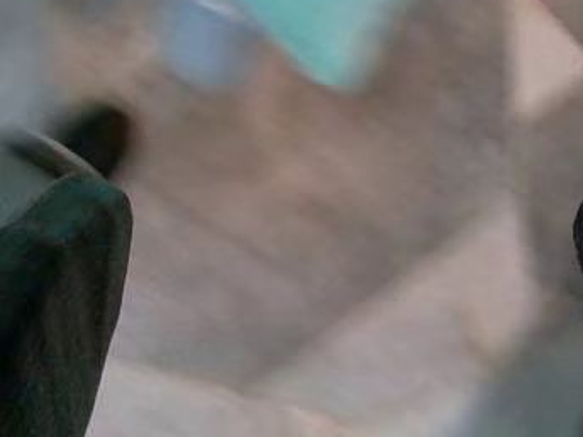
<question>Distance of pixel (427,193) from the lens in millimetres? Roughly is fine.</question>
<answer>669</answer>
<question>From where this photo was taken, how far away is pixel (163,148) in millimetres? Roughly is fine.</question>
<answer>614</answer>
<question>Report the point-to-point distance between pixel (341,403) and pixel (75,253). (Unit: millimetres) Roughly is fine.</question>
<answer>645</answer>
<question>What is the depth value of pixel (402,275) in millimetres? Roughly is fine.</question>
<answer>680</answer>
